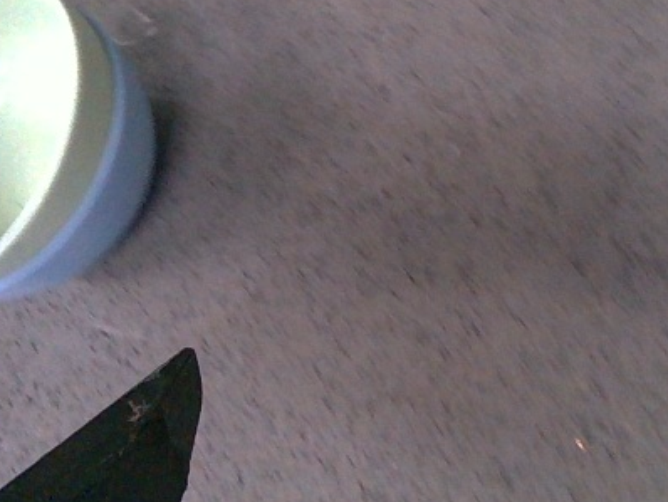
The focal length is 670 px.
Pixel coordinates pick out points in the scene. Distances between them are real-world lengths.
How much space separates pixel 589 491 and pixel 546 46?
6.88 inches

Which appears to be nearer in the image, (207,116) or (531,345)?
(531,345)

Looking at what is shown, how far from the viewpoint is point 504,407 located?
0.796 ft

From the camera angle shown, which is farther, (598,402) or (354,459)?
(354,459)

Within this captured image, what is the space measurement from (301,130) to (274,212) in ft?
0.130

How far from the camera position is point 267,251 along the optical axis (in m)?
0.295

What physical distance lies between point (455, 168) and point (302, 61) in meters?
0.094

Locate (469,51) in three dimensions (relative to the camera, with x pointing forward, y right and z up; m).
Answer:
(0.283, 0.059, 0.087)

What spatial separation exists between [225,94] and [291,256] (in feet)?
0.298

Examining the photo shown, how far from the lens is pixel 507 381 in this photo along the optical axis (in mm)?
244

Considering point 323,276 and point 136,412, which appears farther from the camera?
point 323,276

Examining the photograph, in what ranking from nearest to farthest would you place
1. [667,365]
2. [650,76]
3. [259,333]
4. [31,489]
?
[31,489], [667,365], [650,76], [259,333]

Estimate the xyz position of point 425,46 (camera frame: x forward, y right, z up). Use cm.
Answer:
(29.1, 4.1, 9.1)

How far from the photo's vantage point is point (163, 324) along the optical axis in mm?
305

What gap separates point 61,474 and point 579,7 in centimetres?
26.7

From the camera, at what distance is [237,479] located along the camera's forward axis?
0.905 ft

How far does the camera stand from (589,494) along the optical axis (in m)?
0.225

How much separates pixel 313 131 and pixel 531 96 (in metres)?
0.097

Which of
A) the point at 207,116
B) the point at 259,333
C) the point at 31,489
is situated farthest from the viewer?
the point at 207,116

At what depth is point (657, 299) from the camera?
231mm

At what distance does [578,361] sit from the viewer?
236 mm

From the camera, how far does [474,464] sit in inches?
9.54

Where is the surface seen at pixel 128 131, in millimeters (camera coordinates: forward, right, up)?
(271, -81, 47)
